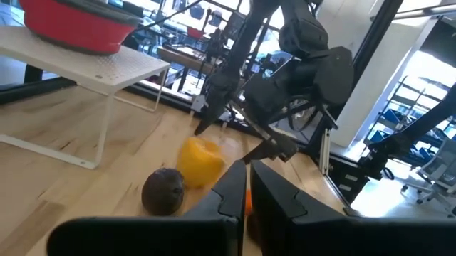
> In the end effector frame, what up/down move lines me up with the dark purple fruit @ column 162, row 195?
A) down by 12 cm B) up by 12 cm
A
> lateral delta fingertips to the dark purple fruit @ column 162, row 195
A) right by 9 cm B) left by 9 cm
B
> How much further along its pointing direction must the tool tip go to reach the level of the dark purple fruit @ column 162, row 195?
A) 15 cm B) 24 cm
A
